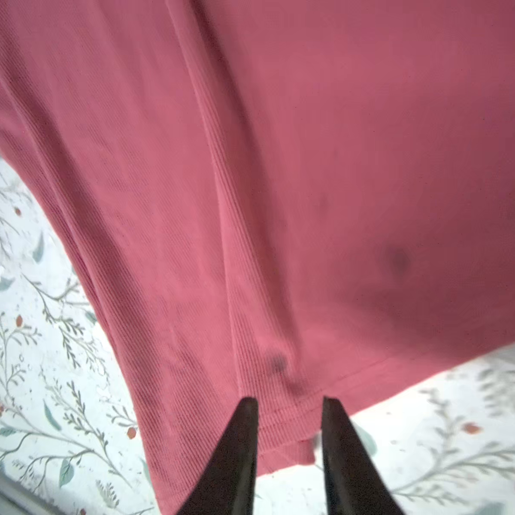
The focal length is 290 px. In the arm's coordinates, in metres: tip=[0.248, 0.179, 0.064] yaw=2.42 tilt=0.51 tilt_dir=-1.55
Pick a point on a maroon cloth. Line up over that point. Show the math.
Maroon cloth: pixel (340, 192)
Spot straight below the gripper: (329, 350)
Error right in the image: about 0.005 m
Error up in the image: about 0.073 m
Image right, in the arm's axes = (cos(yaw), sin(yaw)) = (cos(2.42), sin(2.42)) = (-0.751, 0.661)
Image up, in the arm's axes = (-sin(yaw), cos(yaw)) = (-0.661, -0.751)
Move = error right * image right + error up * image up = 0.005 * (-0.751, 0.661) + 0.073 * (-0.661, -0.751) = (-0.052, -0.052) m
New position = tip + move = (0.248, 0.179) + (-0.052, -0.052) = (0.196, 0.127) m
Length of the move = sqrt((-0.052)^2 + (-0.052)^2) = 0.074 m
Lined up before the move (within 0.02 m)? 0.074 >= 0.02, so no
